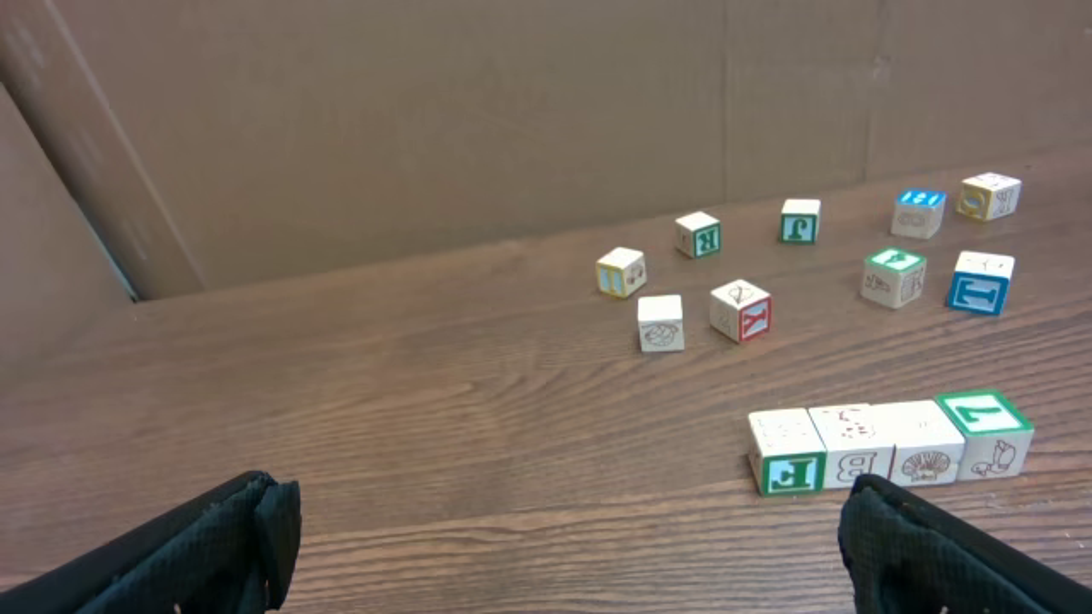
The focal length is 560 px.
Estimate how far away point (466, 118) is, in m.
0.571
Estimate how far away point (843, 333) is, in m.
0.379
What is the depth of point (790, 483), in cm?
27.3
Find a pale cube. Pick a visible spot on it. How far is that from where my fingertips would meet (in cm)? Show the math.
Where the fingertips would meet: pixel (541, 504), depth ≈ 9.5 cm
Pale cube: pixel (787, 454), depth ≈ 26.4 cm
Forward = object depth − fingertip depth = 26.4 − 9.5 = 16.9 cm
Right of the fingertips ≈ 11.6 cm
Down from the fingertips ≈ 3.6 cm
Distance = √(forward² + right² + down²) = √(16.9² + 11.6² + 3.6²) = 20.8 cm
